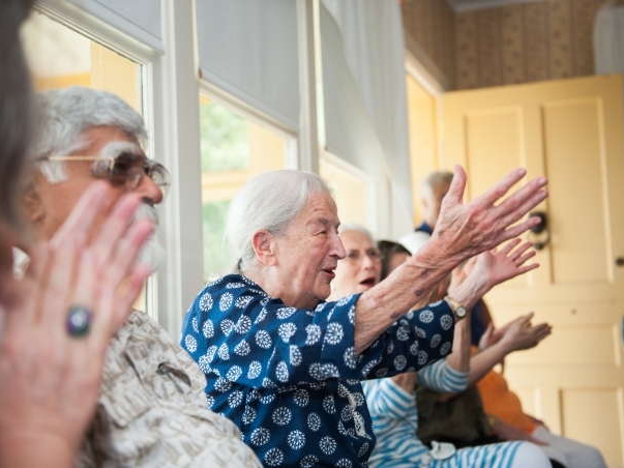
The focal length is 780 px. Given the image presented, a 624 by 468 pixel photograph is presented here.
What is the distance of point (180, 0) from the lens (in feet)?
7.06

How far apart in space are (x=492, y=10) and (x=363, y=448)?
4.63 metres

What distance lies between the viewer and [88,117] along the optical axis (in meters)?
1.10

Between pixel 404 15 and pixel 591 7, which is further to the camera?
pixel 591 7

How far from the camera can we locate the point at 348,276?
2503 millimetres

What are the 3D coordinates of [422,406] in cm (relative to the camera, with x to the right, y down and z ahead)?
(33, 52, 233)

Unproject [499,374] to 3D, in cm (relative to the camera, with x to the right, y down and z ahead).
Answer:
(72, 54, 298)

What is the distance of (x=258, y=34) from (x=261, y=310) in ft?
4.63

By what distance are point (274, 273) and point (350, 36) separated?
1.78 meters

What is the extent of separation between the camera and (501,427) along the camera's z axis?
8.71 feet

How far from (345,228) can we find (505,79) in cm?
335

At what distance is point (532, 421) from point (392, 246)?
0.91 m

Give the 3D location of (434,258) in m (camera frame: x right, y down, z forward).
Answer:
(0.22, 0.04, 1.40)

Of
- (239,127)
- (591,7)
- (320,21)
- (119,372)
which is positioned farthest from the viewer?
(591,7)

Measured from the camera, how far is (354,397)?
5.51 ft

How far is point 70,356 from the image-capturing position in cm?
71

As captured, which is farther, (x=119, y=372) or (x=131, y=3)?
(x=131, y=3)

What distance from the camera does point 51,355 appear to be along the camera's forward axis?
697 millimetres

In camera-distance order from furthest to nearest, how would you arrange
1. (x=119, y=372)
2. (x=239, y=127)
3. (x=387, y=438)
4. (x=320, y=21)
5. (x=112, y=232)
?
(x=320, y=21), (x=239, y=127), (x=387, y=438), (x=119, y=372), (x=112, y=232)

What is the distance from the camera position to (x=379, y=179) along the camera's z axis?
13.1 ft

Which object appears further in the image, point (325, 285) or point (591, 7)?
point (591, 7)

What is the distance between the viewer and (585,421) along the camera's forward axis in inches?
176

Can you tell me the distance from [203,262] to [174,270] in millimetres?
132
